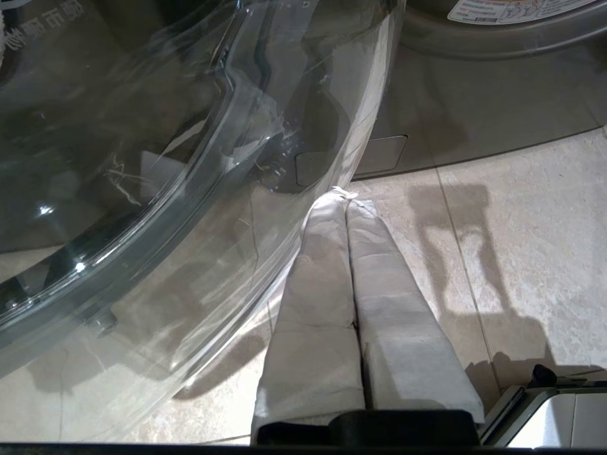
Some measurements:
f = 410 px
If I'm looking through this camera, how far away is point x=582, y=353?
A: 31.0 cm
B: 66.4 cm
B: 66.4 cm
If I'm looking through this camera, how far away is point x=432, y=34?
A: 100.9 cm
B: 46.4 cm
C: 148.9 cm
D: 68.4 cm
B: 46.4 cm
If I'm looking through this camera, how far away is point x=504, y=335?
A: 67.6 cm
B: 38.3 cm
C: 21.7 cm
A: 67.6 cm
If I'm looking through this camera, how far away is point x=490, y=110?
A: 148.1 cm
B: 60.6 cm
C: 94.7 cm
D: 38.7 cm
B: 60.6 cm
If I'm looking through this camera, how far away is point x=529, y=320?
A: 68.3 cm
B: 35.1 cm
A: 68.3 cm
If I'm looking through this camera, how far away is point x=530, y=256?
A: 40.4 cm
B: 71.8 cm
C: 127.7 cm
B: 71.8 cm
